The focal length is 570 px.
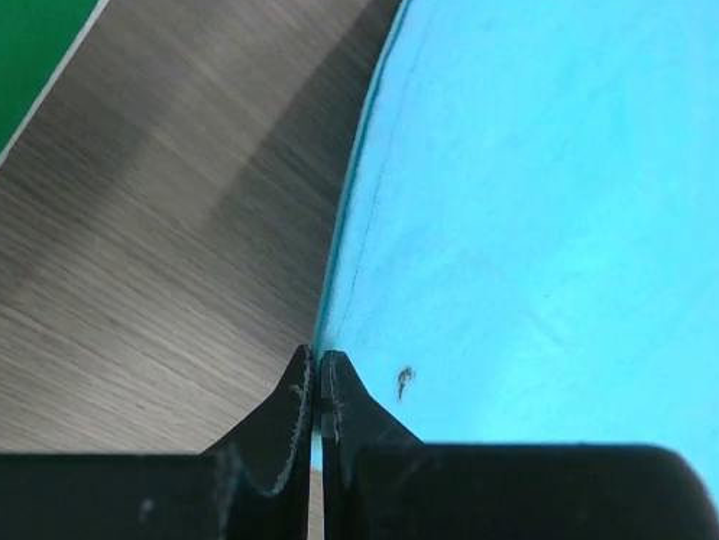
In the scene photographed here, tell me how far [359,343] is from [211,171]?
0.324 ft

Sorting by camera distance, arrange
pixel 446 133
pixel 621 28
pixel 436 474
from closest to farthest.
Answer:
pixel 436 474, pixel 446 133, pixel 621 28

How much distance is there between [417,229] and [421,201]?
0.01 meters

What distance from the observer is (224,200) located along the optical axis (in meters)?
0.22

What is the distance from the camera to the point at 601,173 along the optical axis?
30.4 centimetres

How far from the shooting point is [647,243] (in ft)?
1.09

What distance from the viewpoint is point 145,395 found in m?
0.23

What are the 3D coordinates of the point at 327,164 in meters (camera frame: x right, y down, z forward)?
(-0.013, -0.044, 0.237)

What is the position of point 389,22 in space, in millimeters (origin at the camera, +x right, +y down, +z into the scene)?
(12, -101, 235)

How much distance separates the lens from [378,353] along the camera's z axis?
0.26 metres

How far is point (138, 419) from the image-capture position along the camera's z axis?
0.742ft

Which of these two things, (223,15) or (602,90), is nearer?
(223,15)

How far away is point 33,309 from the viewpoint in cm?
20.0

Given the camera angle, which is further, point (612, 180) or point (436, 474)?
point (612, 180)

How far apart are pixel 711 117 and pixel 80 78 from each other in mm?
326

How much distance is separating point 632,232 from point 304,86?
0.21m

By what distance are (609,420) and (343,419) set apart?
308 millimetres

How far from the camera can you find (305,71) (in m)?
0.23

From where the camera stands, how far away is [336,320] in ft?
0.81

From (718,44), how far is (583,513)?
0.36 m

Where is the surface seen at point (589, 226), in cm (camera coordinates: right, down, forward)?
(12.3, -2.3, 30.9)

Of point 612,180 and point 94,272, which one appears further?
point 612,180

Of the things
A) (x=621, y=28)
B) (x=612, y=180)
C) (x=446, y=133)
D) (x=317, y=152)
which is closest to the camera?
(x=317, y=152)
